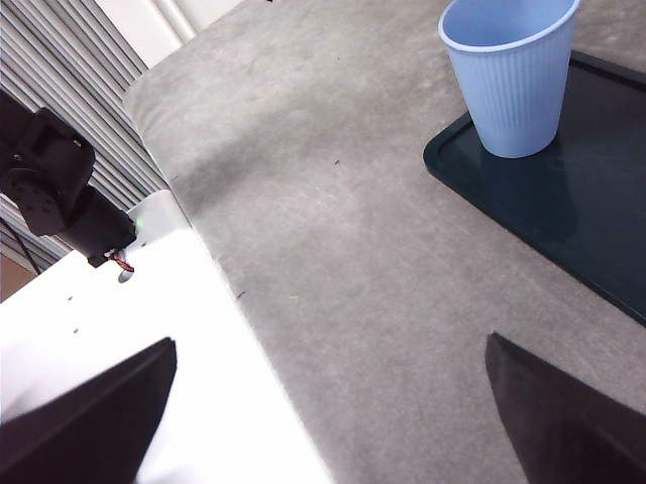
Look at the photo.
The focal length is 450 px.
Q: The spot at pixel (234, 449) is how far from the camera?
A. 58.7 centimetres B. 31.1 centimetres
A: B.
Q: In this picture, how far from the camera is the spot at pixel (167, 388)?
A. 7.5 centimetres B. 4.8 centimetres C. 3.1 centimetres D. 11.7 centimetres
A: D.
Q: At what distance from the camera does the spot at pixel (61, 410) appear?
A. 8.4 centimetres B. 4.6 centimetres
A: A.
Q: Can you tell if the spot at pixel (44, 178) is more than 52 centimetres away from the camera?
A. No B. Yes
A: A.
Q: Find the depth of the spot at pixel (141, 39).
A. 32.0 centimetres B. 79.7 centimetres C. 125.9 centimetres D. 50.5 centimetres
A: C.
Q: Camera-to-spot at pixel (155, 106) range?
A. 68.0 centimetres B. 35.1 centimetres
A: A.
